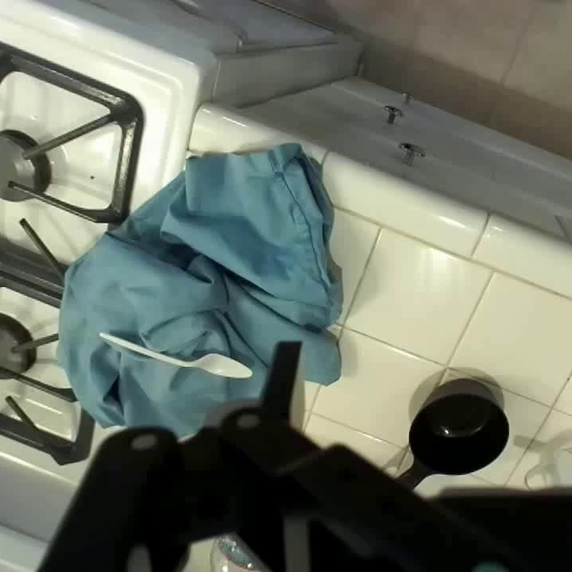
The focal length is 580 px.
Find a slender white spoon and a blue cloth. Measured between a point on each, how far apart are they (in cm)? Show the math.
Slender white spoon: pixel (216, 365), depth ≈ 55.2 cm
Blue cloth: pixel (240, 238), depth ≈ 53.4 cm
Offset across the image ≈ 12.1 cm
Depth offset = 55.2 - 53.4 = 1.8 cm
Straight-line distance = sqrt(offset across the image^2 + depth offset^2) = sqrt(12.1^2 + 1.8^2) = 12.2 cm
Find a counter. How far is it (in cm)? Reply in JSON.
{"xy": [422, 295], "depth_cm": 57.3}
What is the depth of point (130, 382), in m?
0.59
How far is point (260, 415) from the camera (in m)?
0.12
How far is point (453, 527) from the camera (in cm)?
7.7
